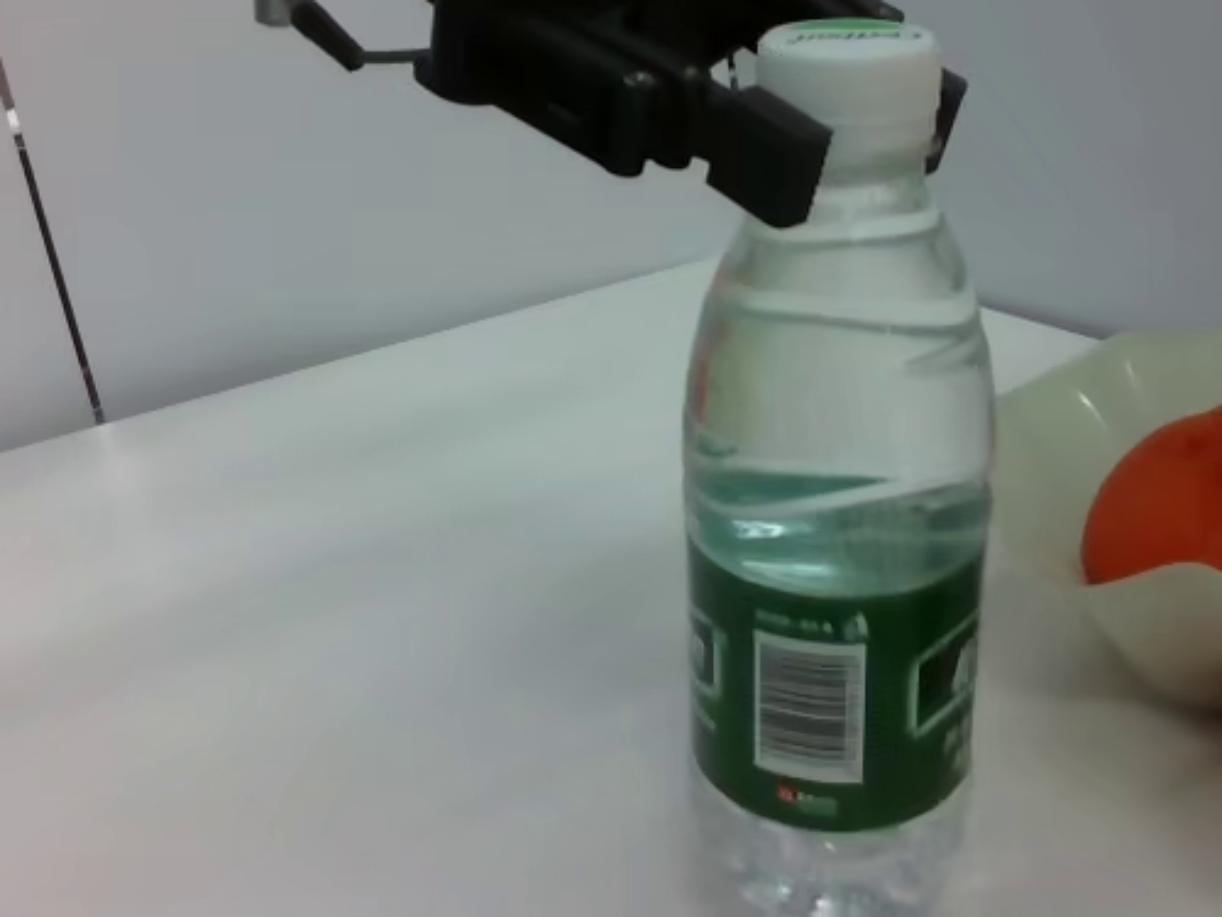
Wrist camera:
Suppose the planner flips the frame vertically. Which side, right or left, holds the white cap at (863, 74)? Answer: Right
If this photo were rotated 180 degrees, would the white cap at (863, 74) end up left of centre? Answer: Yes
